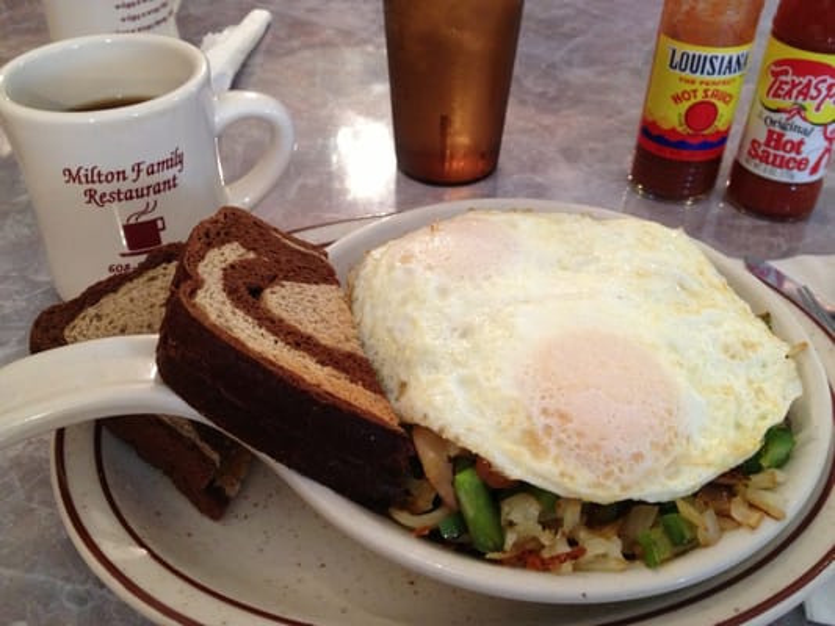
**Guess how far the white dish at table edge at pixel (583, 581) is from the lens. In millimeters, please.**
about 383 mm

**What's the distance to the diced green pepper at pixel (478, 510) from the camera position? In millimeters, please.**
about 403 mm

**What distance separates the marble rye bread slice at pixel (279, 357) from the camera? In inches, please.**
about 16.1 in

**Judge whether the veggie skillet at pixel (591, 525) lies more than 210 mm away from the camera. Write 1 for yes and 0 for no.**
1

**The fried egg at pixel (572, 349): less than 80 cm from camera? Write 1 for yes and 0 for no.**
1

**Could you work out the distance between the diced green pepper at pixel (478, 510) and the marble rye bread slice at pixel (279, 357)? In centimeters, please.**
about 8.3 cm

